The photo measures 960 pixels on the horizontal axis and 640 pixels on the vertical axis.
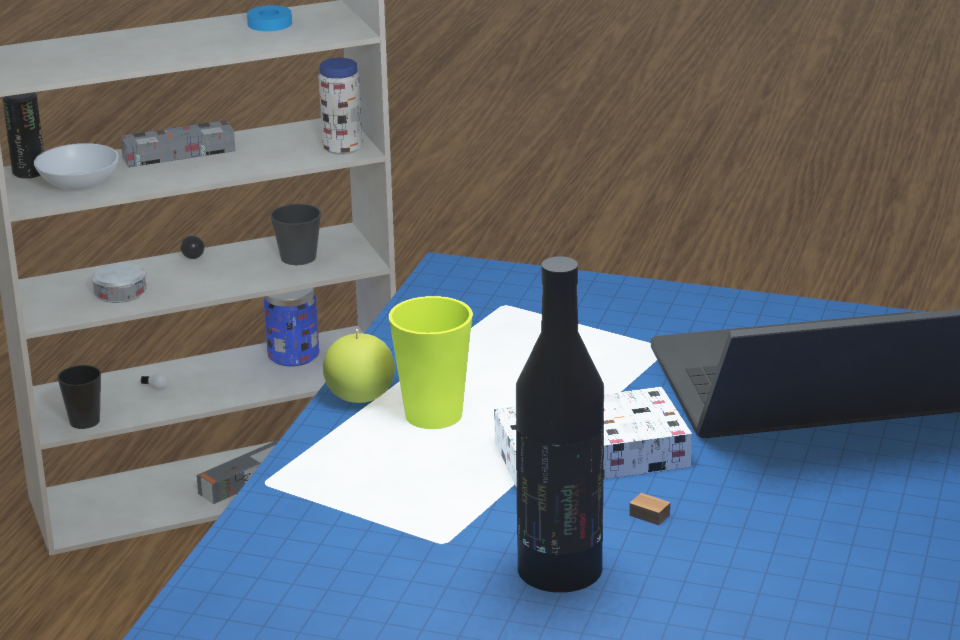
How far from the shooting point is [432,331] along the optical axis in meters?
2.08

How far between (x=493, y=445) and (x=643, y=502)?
191 millimetres

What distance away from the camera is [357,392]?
2.08 meters

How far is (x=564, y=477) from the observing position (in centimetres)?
175.2

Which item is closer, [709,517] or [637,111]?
[709,517]

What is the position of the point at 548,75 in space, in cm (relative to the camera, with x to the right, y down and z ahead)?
(17.9, -63.8, 537.0)

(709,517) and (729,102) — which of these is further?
(729,102)

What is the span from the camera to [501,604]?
1.79 meters

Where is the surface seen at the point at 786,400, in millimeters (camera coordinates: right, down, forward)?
(297, 78, 1997)

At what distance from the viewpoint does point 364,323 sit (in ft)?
11.85

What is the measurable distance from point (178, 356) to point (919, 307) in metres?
1.48

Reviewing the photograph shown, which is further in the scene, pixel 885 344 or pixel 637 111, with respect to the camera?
pixel 637 111

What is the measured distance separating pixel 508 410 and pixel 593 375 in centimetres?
29.1

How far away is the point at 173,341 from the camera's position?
4.07m

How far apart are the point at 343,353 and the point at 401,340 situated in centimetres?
8.8

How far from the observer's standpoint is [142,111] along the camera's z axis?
204.41 inches

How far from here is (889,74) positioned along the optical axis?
17.491ft
